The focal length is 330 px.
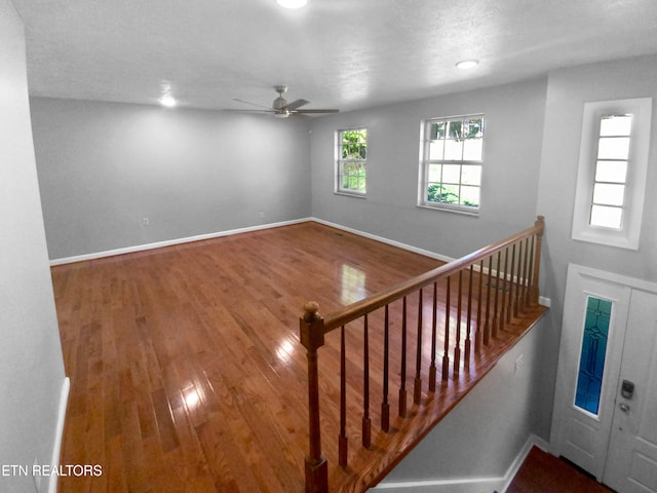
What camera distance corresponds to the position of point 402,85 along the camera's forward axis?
4016 millimetres

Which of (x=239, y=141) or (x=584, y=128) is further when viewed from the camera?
(x=239, y=141)

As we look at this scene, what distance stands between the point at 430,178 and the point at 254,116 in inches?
143

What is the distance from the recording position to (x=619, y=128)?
292 cm

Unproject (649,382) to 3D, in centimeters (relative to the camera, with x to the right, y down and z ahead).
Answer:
(289, 123, 300)

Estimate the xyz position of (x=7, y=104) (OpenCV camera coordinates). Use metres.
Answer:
(-1.51, -0.67, 1.57)

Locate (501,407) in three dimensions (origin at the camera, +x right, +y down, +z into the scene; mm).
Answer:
(1569, 1458, 3020)

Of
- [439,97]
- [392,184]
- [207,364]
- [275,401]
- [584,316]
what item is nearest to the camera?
[275,401]

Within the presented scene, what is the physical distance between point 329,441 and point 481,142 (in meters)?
3.97

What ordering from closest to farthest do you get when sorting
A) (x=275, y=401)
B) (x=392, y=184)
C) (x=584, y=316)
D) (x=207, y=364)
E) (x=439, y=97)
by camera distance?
(x=275, y=401), (x=207, y=364), (x=584, y=316), (x=439, y=97), (x=392, y=184)

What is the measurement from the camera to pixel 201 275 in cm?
451

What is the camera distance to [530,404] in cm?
370

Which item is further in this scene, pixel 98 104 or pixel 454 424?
pixel 98 104

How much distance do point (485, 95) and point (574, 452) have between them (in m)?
4.21

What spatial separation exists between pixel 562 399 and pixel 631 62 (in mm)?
3294

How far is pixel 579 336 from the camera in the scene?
338 centimetres

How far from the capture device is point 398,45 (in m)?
2.55

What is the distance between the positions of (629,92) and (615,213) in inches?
40.2

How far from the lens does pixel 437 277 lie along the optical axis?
2.07 metres

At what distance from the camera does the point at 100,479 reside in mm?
1735

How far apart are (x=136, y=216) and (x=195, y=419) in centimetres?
450

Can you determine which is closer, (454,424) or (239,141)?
(454,424)

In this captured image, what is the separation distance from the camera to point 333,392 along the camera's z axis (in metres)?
2.30
